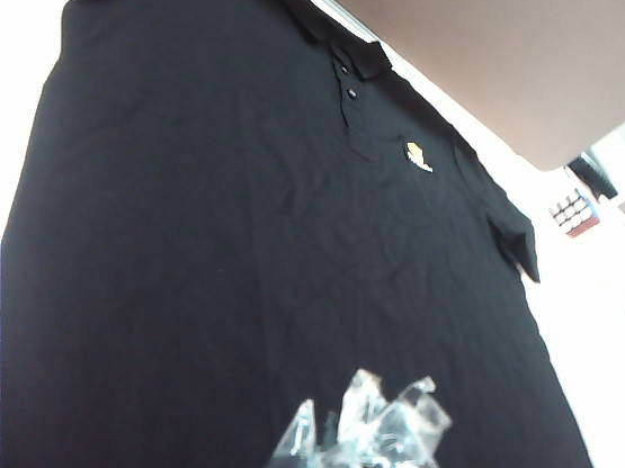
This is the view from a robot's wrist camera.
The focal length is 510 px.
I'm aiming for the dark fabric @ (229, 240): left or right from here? Left.
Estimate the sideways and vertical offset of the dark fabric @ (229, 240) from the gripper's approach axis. Left 7.1 centimetres; down 6.5 centimetres.
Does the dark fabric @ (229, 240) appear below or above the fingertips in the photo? Above.
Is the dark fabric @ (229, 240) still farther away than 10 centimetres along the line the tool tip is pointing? Yes.
